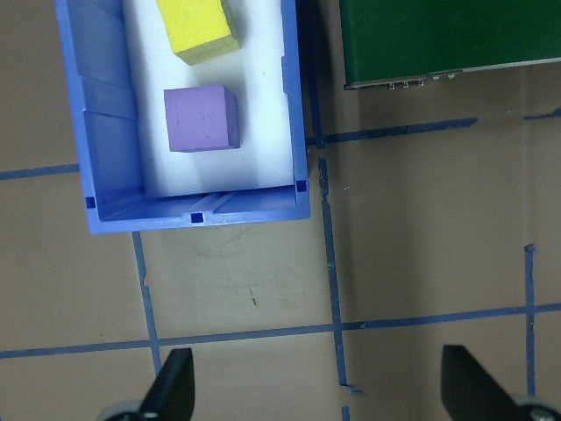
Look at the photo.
> How far off is pixel [41, 148] from whoever took this picture (inches)? Answer in a sentence.
The camera is separated from pixel [41, 148] by 19.8 inches.
> Depth to pixel [360, 33], please. (in inches) Answer in a sentence.
Measured from the camera, pixel [360, 33] is 15.6 inches away.
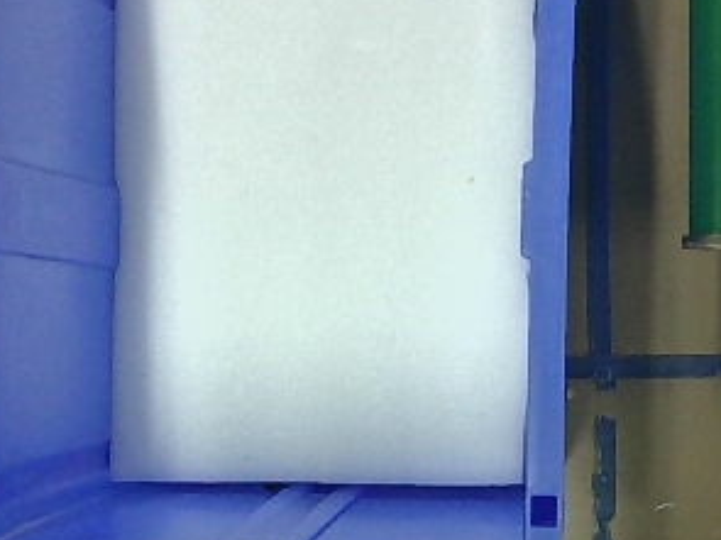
> How far off is pixel [424, 450] from whoever took this picture (inches)? Answer in a sentence.
The camera is separated from pixel [424, 450] by 18.1 inches.
> Depth to pixel [362, 516], please. (in inches) Answer in a sentence.
Measured from the camera, pixel [362, 516] is 16.8 inches away.
